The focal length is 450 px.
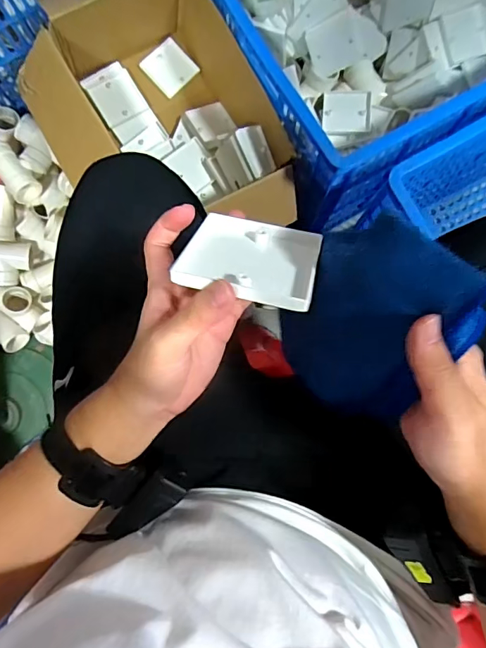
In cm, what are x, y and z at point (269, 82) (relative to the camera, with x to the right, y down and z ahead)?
(4.0, -37.0, 69.1)

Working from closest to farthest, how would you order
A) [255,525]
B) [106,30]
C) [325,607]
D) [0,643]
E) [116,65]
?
[0,643] < [325,607] < [255,525] < [106,30] < [116,65]

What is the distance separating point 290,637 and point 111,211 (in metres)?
0.390

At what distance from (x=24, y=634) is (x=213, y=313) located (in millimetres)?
193

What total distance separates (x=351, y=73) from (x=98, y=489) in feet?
2.700

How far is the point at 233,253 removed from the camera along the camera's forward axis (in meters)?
0.307

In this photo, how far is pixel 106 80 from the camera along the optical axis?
82.2 cm

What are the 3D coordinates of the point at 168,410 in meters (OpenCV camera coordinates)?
(-0.053, 0.061, 0.320)

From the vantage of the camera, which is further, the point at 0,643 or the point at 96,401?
the point at 96,401

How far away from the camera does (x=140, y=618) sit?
0.844 ft

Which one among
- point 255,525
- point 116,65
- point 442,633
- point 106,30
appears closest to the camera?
point 255,525

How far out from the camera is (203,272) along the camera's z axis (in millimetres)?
282

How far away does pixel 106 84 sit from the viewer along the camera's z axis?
819 mm

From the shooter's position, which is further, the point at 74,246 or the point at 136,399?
the point at 74,246

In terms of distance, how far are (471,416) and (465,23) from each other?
31.47 inches

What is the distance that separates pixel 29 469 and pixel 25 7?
2.564 feet

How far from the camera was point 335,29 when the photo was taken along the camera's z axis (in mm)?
763

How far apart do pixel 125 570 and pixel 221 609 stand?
0.065m

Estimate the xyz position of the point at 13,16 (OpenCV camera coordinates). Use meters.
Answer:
(-0.380, -0.508, 0.746)

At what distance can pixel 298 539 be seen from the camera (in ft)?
1.107

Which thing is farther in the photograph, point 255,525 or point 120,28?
point 120,28

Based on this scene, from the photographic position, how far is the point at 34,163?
2.831 feet

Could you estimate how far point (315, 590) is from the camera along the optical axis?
29.8 centimetres
